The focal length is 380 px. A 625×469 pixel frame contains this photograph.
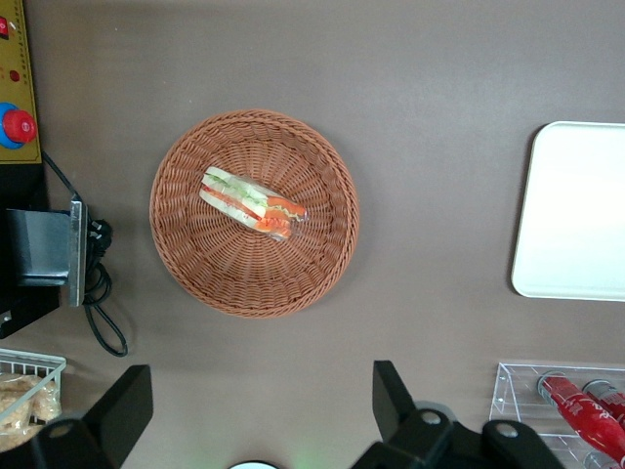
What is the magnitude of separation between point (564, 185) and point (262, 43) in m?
0.489

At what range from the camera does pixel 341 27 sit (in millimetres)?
527

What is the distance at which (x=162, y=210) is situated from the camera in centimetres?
53.9

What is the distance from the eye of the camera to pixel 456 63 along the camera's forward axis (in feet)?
1.746

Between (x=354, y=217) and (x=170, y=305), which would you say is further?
(x=170, y=305)

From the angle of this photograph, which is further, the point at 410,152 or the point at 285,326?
the point at 285,326

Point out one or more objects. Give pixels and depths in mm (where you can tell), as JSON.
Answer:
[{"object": "cream tray", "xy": [575, 210], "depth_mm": 567}, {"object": "black cable", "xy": [103, 313]}, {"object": "sandwich", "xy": [251, 201], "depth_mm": 485}, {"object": "red stop button", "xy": [20, 126], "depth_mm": 507}, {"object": "round reddish-brown basket", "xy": [293, 294], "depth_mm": 569}]

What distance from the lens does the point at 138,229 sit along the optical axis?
591mm

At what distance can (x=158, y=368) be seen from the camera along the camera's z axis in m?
0.639

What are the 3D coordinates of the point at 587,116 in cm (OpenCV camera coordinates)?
(39.2, -17.7, 54.2)

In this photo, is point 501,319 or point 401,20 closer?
point 401,20

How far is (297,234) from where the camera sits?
579 mm

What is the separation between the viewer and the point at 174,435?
665 mm

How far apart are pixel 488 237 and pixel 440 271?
0.289 ft

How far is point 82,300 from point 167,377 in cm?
19.6

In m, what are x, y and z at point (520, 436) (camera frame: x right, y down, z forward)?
(0.051, 0.049, 0.093)

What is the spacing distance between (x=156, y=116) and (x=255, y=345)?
0.388m

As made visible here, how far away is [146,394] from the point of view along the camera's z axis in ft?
0.468
